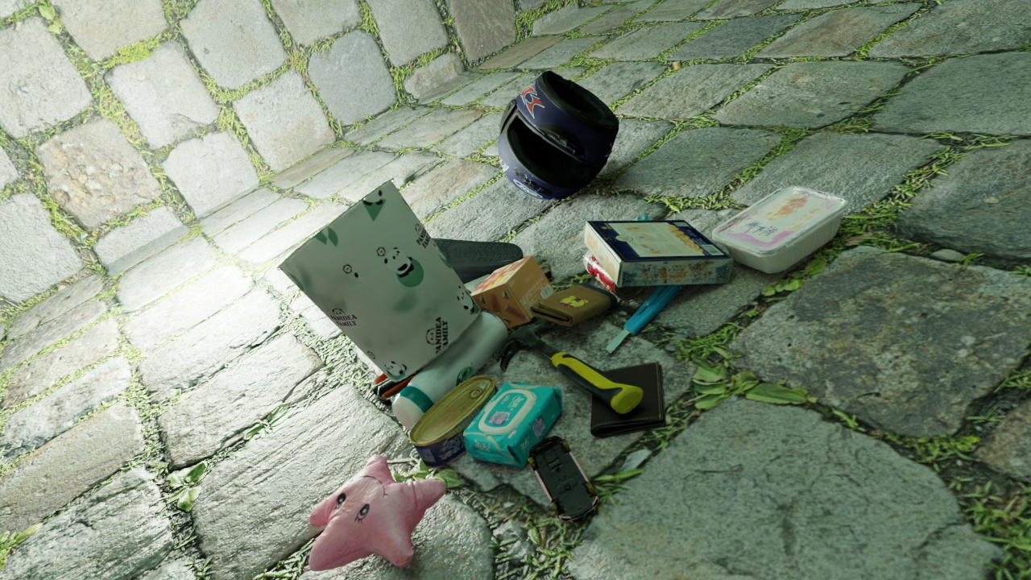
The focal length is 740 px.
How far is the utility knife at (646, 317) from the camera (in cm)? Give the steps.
Edges: (607, 352), (674, 285)
True span parallel to the image plane ≈ 14.4 cm
Span in the image = √((674 - 607)² + (352 - 285)²) = 95 px
Depth = focal length · true span / span in the image = 740 · 14.4 / 95 = 112.2 cm
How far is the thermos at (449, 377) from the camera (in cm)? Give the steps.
Edges: (397, 420), (502, 320)
True span parallel to the image plane ≈ 22.3 cm
Span in the image = √((502 - 397)² + (420 - 320)²) = 145 px
Depth = focal length · true span / span in the image = 740 · 22.3 / 145 = 113.8 cm
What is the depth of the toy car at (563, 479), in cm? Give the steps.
Edges: (541, 440), (585, 517)
True span parallel to the image plane ≈ 10.5 cm
Span in the image = √((585 - 541)² + (517 - 440)²) = 89 px
Depth = focal length · true span / span in the image = 740 · 10.5 / 89 = 87.3 cm
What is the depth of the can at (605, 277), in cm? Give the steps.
Edges: (584, 255), (639, 295)
True span parallel to the image plane ≈ 11.4 cm
Span in the image = √((639 - 584)² + (295 - 255)²) = 68 px
Depth = focal length · true span / span in the image = 740 · 11.4 / 68 = 124.1 cm
